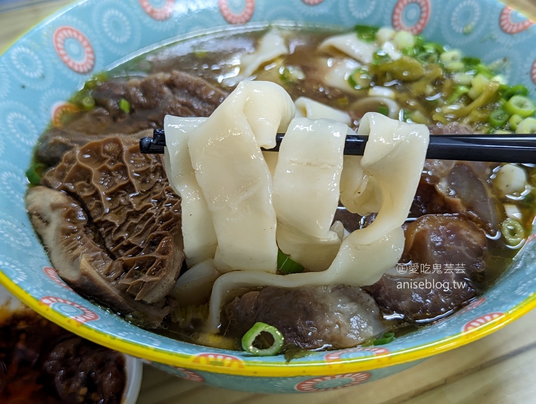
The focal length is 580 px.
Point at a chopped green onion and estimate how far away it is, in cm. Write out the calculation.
Pixel: (257, 334)
Edges: (242, 340), (284, 340)
Size in the image = 284 - 242 = 42 px
Real size ≈ 1.2 cm
Depth = focal length · real size / size in the image = 580 · 1.2 / 42 = 16.6 cm
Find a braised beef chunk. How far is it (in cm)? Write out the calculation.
Pixel: (139, 116)
Edges: (36, 151), (211, 85)
Size in the image = √((211 - 36)² + (151 - 85)²) = 187 px
Real size ≈ 8.0 cm
Depth = focal length · real size / size in the image = 580 · 8.0 / 187 = 24.8 cm
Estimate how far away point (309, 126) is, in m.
0.163
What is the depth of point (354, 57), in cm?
28.6
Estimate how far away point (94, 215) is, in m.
0.203
